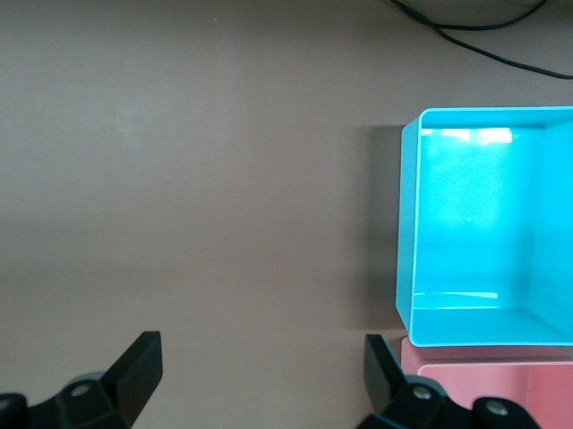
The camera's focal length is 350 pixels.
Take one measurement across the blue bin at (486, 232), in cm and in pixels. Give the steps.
True size ≈ 32.0 cm
Opposite edges: (484, 108), (484, 344)
Size in the image = 344 - 108 = 236 px
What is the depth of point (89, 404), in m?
0.10
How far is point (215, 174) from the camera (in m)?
0.54
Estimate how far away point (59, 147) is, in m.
0.53
